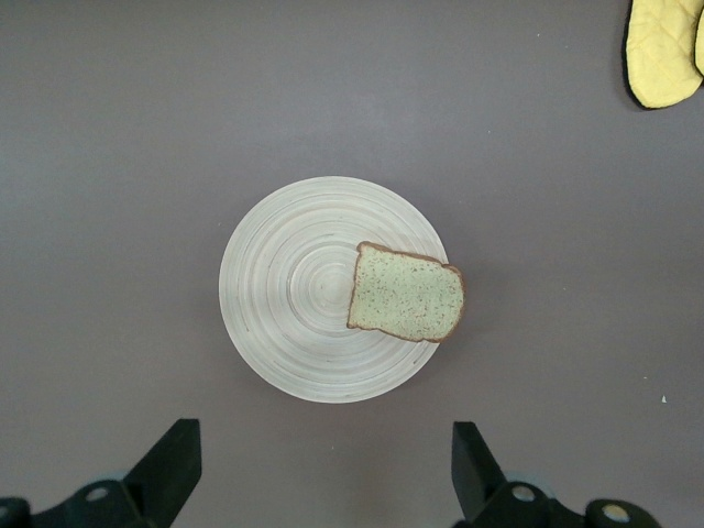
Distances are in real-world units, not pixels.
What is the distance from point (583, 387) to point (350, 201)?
16.55 inches

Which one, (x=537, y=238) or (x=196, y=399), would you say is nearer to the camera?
(x=537, y=238)

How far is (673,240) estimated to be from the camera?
1.845 ft

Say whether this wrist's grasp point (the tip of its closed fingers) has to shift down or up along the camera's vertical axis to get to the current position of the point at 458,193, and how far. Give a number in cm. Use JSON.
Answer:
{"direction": "up", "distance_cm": 16.1}

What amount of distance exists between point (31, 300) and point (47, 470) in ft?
0.853

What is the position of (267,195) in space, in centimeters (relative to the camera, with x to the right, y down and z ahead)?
(-11.5, -9.7, 56.1)

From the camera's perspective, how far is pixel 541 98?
0.533m

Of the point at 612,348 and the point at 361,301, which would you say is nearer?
the point at 361,301

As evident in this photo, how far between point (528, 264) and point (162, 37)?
21.71 inches

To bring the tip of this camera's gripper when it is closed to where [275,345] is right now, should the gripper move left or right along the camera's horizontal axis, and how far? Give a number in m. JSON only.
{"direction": "left", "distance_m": 0.097}

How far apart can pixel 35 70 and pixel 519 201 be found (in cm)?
63.9

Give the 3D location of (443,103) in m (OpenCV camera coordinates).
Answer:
(0.112, -0.208, 0.536)

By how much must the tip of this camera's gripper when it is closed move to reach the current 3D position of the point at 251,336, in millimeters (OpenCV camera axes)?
(-128, 27, 404)

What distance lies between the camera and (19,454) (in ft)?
2.056

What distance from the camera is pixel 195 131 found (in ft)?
1.788

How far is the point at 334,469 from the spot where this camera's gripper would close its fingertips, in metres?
0.519

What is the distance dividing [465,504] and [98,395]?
0.636 m

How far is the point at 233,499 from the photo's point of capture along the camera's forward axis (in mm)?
637

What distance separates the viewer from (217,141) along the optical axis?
1.795 feet

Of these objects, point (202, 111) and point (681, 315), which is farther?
point (681, 315)

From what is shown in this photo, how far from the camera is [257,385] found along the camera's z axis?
60.8cm

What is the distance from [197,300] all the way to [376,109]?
0.350m

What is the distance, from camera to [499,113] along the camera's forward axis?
1.762 ft

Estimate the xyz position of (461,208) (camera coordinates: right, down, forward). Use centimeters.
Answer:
(13.9, -7.9, 56.0)

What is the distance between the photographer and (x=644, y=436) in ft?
2.006
